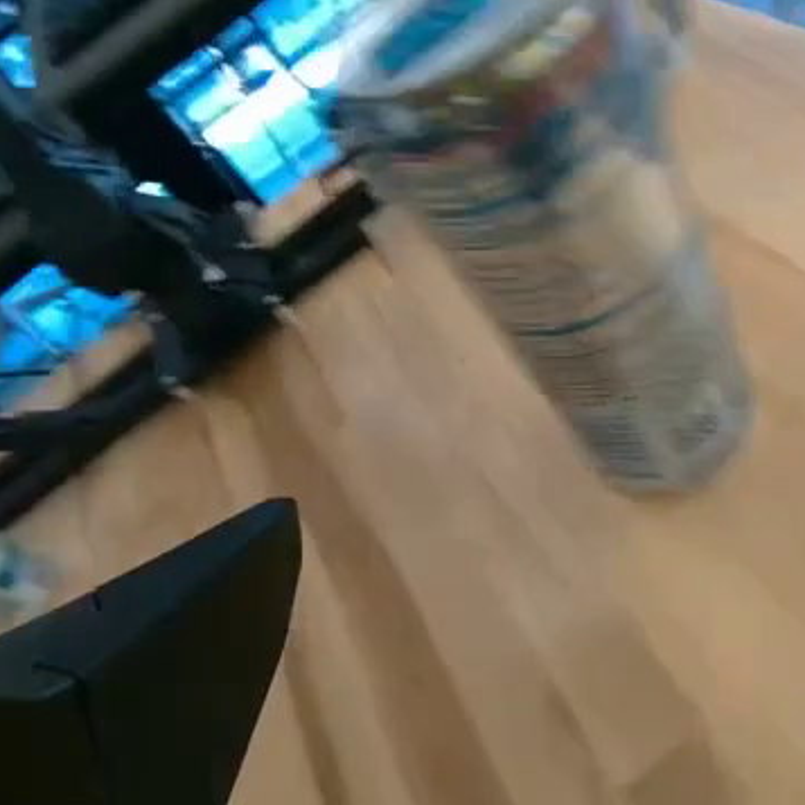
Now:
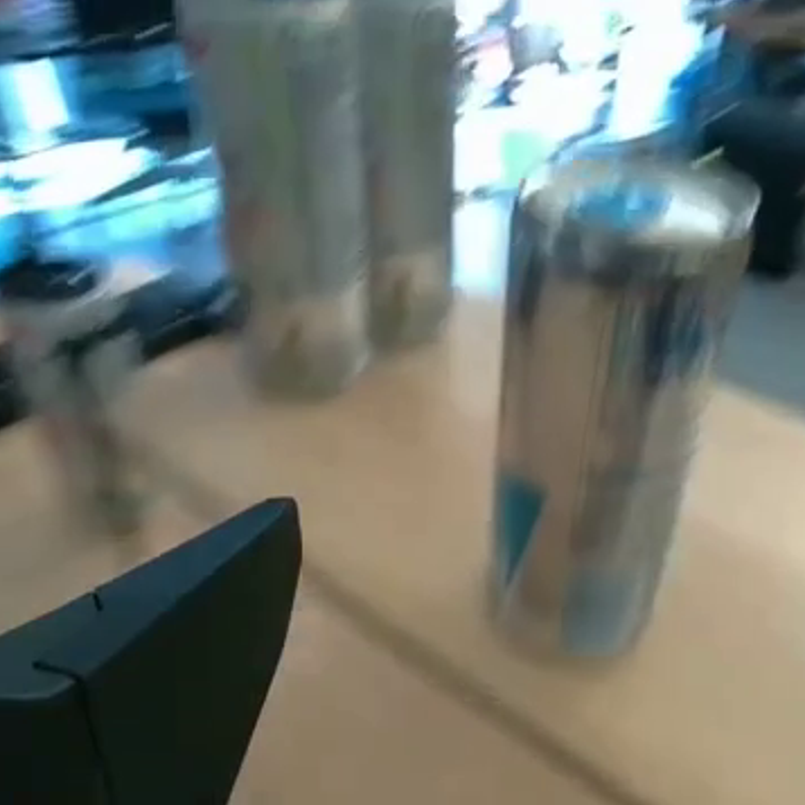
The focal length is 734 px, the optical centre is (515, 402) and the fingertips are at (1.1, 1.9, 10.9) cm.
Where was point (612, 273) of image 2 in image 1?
[428, 134]
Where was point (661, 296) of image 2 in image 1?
[517, 127]
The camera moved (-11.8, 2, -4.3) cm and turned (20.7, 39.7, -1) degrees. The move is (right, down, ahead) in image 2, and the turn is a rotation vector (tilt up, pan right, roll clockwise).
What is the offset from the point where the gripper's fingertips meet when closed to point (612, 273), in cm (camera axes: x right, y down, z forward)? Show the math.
Same point in image 1: (428, 134)
Lens distortion: small
With the camera's turn undone = (428, 134) rotated by (-20.7, -39.7, 1) degrees = (-218, 365)
Disparity in x = -218 - 612 = -830 px
Pixels from centre = -218 - 515 = -733 px
Depth = (focal length * move right - pixels from centre * move ahead) / disparity = (734 * (-11.8) - (-733) * (-4.3)) / (-830) = (-8661.2 - 3151.9) / (-830) = -11813.1 / (-830) = 14.2 cm
Right of the camera = (x - centre x) * depth / focal length = (612 - 515) * 14.2 / 734 = 1.9 cm
Down from the camera = (y - centre y) * depth / focal length = (273 - 402) * 14.2 / 734 = -2.5 cm
From the fingertips = (right, down, depth) - fingertips = (1.9, -2.5, 14.2) - (1.1, 1.9, 10.9) = (0.8, -4.4, 3.3) cm
Between the fingers? no
